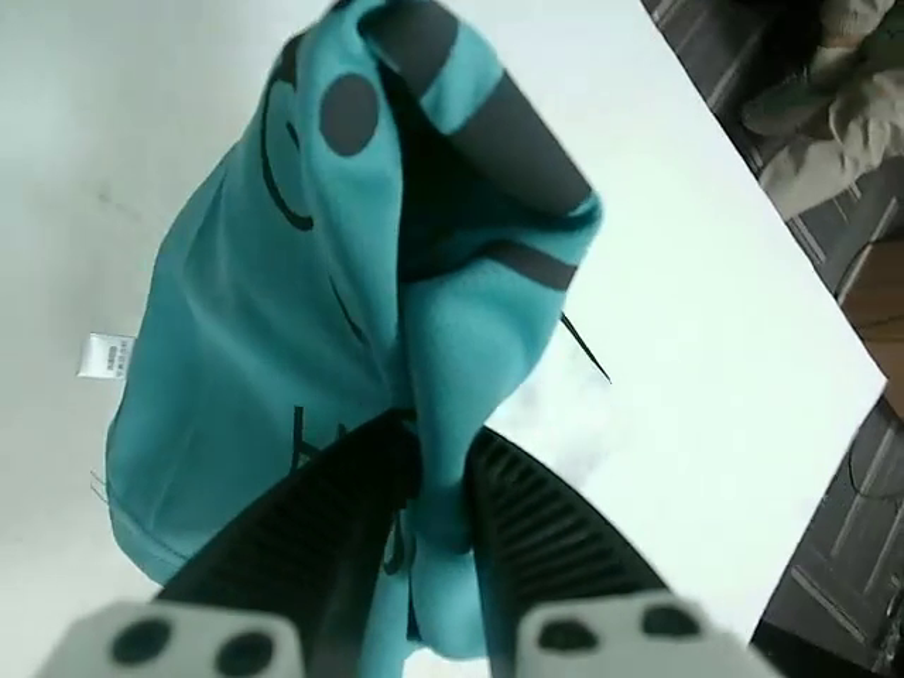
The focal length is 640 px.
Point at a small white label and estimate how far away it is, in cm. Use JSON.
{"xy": [105, 356], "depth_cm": 26.7}
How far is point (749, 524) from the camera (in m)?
0.469
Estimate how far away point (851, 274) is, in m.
1.741
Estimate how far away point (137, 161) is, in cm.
27.0
